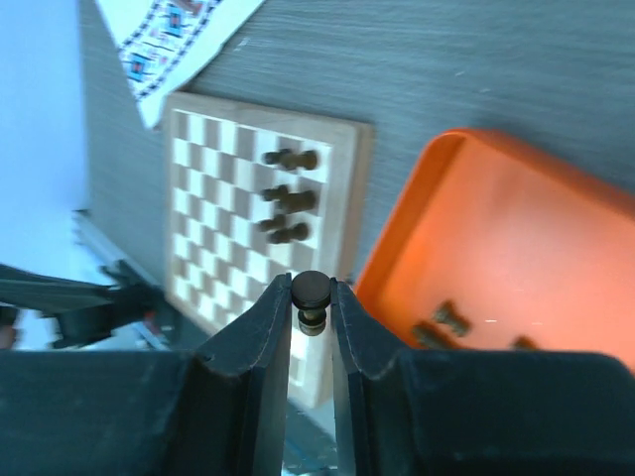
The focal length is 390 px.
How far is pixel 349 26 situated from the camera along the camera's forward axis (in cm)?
31.3

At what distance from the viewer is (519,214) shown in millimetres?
256

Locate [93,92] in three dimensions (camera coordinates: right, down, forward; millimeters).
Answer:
(-376, -242, 642)

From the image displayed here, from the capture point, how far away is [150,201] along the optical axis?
23.18 inches

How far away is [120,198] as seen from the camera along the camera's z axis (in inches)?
25.83

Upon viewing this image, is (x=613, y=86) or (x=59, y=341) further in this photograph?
(x=59, y=341)

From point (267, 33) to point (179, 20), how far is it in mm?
150

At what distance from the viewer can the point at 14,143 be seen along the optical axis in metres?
0.679

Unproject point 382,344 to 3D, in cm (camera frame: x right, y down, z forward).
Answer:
(1.3, 2.3, 8.2)

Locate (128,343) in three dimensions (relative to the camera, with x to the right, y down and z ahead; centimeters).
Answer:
(-35.8, 19.9, 72.5)

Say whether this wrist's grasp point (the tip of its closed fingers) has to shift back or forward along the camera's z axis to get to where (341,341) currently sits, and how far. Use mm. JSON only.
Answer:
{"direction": "back", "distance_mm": 65}

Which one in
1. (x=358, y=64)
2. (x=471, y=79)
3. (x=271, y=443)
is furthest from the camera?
(x=358, y=64)

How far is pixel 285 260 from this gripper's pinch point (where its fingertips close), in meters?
0.233

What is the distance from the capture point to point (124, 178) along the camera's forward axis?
2.071 ft

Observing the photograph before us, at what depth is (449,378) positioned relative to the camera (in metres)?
0.033

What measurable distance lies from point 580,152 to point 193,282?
17.03 inches

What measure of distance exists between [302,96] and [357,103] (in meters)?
0.063

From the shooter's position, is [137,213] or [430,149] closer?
[430,149]

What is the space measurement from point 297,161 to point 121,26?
39.9cm

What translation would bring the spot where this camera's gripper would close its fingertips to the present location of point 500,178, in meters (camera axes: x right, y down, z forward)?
(0.125, -0.057, 0.110)

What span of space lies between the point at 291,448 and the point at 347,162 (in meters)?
0.367

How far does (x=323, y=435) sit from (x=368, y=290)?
219mm

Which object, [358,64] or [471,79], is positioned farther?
[358,64]

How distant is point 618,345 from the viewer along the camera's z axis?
0.234 m

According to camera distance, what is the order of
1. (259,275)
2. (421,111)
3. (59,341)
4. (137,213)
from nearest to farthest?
(421,111), (259,275), (59,341), (137,213)

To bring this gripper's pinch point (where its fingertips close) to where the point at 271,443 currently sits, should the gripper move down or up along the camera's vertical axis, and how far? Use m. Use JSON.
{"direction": "down", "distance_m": 0.021}

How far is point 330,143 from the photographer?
317 millimetres
